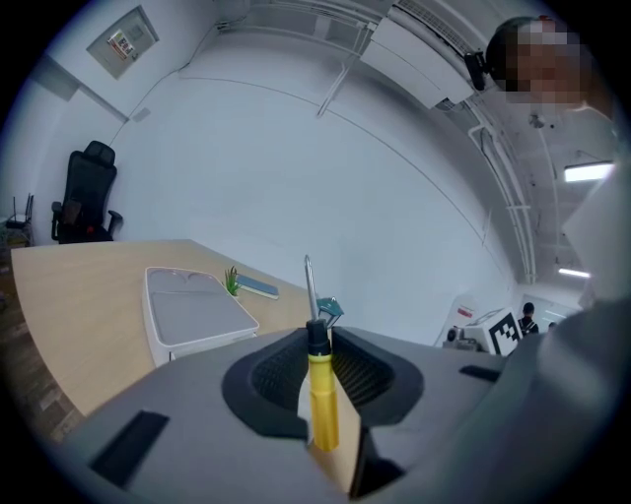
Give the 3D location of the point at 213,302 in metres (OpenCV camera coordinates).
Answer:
(-0.235, 0.114, 0.289)

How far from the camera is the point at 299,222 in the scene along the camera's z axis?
98.2 cm

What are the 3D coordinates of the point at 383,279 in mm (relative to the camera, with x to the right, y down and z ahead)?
(528, 211, 1113)

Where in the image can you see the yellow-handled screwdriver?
[322, 399]

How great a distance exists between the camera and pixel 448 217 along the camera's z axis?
119.6 centimetres

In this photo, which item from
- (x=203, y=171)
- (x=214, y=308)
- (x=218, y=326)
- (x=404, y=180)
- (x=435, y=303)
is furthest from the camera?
(x=435, y=303)

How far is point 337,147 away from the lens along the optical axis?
97.5 cm

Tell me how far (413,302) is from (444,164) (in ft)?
4.873

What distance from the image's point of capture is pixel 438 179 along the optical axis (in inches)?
45.24

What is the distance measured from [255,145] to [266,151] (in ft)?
0.322

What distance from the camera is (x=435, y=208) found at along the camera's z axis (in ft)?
3.804

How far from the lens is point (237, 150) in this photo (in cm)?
85.7

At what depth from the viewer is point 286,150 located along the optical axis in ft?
3.013

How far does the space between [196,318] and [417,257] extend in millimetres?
1449

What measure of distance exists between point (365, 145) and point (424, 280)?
1.285 m

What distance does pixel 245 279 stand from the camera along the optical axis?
691mm

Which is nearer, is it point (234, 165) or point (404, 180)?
point (234, 165)

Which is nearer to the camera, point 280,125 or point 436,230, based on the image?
point 280,125
